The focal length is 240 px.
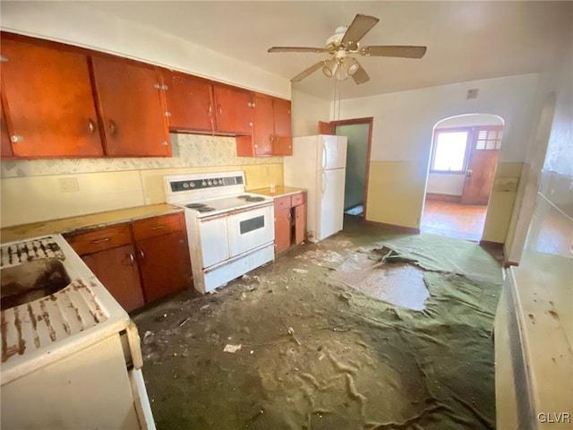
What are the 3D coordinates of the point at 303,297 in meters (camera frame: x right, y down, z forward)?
(0.18, 0.84, 2.42)

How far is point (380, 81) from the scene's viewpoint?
351cm

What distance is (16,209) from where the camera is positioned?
1856mm

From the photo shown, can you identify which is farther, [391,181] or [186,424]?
[391,181]

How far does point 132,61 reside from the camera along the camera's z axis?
206 cm

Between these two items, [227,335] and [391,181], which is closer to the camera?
[227,335]

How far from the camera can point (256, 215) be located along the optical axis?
9.28ft

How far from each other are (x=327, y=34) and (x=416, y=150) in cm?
267

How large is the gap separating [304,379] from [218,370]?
1.94ft

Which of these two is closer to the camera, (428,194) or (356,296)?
(356,296)

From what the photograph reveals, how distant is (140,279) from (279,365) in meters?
1.46

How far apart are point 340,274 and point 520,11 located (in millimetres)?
2725

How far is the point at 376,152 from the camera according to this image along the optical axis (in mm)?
4469

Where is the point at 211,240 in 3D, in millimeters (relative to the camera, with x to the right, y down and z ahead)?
(-757, 258, 2410)

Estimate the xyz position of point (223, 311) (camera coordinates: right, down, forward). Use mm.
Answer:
(-591, 902, 2229)

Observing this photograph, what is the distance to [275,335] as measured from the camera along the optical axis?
6.37ft

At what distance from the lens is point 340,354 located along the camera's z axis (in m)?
1.75

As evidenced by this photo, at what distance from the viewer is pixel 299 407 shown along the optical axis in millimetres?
1395

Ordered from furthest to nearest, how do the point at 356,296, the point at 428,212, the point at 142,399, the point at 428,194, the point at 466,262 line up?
the point at 428,194
the point at 428,212
the point at 466,262
the point at 356,296
the point at 142,399

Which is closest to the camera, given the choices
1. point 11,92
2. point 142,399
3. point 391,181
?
point 142,399

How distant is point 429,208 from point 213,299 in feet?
18.6

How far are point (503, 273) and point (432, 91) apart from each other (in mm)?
2810

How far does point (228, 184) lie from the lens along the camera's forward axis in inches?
125
